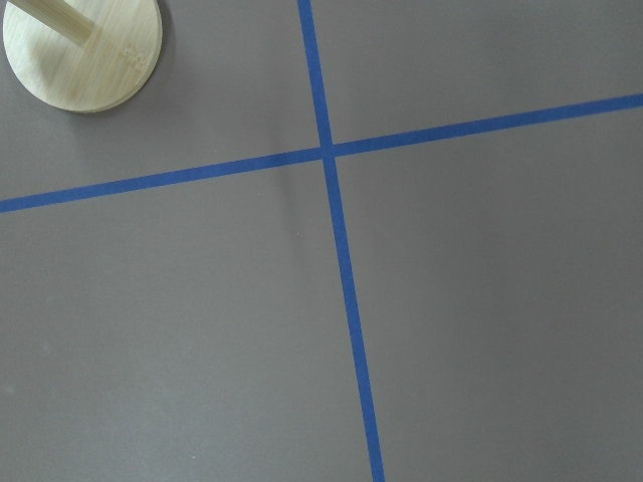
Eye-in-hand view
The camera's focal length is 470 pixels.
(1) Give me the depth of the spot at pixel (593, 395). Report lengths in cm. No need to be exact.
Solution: 38 cm.
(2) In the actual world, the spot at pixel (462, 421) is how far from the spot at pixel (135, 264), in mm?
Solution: ~300 mm
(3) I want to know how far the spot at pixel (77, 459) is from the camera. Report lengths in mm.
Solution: 406 mm or so.
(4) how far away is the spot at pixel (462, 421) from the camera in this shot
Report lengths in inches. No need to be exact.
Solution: Around 15 in.
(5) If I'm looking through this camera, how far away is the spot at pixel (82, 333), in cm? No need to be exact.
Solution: 40 cm.
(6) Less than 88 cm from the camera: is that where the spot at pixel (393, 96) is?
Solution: Yes.
